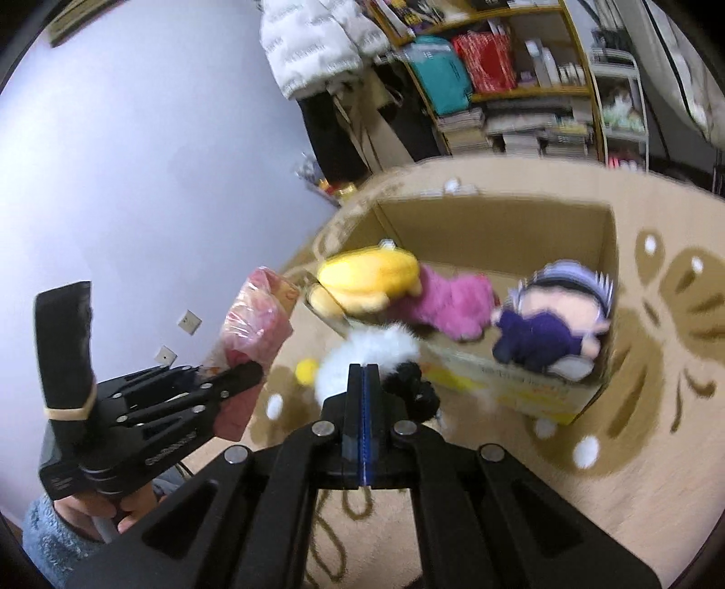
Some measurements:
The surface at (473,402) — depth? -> approx. 8.6 inches
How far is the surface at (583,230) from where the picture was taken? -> approx. 6.7 inches
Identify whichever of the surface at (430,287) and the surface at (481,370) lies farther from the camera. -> the surface at (430,287)
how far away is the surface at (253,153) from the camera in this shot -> approx. 42.2 inches
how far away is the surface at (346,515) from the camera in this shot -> approx. 7.8 inches
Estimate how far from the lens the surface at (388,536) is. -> approx. 6.7 inches
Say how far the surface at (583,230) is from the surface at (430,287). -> approx. 5.8 inches
